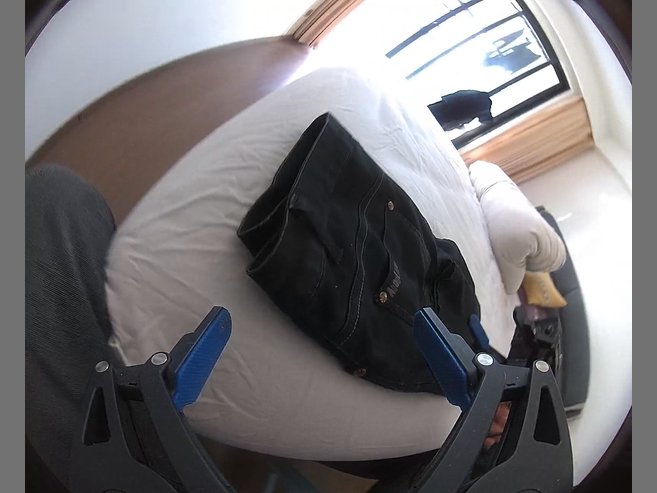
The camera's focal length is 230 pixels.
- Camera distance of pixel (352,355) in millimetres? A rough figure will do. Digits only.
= 197
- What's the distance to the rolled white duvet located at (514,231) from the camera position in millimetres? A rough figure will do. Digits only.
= 1003
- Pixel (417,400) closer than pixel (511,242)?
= Yes.
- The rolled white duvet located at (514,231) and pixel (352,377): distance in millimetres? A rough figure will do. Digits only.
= 1350
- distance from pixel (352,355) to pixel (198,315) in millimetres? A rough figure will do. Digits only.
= 136
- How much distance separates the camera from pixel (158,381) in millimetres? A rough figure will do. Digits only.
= 52
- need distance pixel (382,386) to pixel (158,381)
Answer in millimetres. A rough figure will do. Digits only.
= 235
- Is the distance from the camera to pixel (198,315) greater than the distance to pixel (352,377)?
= No.
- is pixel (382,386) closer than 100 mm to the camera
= No.
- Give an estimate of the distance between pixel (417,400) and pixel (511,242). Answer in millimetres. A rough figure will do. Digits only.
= 1205
